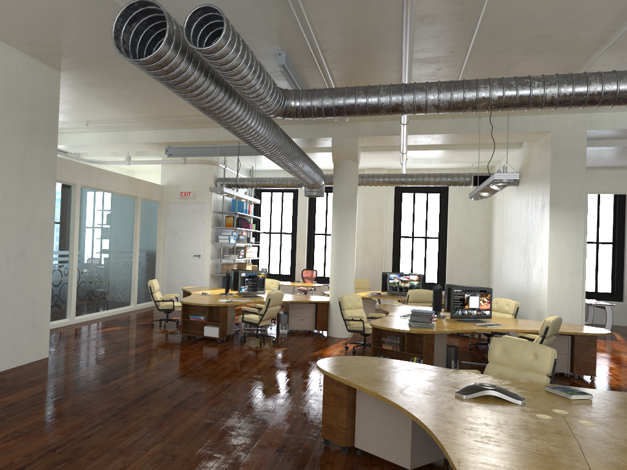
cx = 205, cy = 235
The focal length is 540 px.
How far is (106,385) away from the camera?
692 cm

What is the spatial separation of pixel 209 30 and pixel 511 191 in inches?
451

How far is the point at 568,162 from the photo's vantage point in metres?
9.76

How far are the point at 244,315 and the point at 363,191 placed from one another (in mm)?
9040

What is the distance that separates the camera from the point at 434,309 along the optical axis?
29.7 ft

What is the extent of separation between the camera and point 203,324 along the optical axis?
416 inches

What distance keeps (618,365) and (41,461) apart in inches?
390

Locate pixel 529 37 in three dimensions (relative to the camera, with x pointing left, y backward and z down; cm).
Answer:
(-383, -640, -234)

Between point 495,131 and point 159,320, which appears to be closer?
point 495,131

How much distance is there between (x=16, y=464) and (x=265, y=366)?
461 centimetres

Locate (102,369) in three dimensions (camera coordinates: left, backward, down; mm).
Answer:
(1465, -7766, 1922)

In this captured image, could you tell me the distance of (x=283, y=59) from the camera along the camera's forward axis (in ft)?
23.3

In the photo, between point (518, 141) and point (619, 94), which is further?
point (518, 141)

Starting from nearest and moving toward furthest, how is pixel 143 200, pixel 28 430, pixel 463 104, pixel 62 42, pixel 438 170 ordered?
1. pixel 28 430
2. pixel 463 104
3. pixel 62 42
4. pixel 143 200
5. pixel 438 170

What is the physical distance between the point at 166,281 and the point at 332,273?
19.3ft

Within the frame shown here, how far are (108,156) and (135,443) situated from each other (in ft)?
39.5

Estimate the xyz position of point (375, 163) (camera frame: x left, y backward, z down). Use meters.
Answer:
(-5.06, -16.17, -2.14)

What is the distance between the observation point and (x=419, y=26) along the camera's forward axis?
6228 millimetres

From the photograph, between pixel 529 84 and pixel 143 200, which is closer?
pixel 529 84

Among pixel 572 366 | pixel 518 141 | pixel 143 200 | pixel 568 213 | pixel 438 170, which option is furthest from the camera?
pixel 438 170

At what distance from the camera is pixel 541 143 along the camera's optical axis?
10564 mm

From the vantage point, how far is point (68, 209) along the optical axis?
1158cm

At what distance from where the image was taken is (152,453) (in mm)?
4753
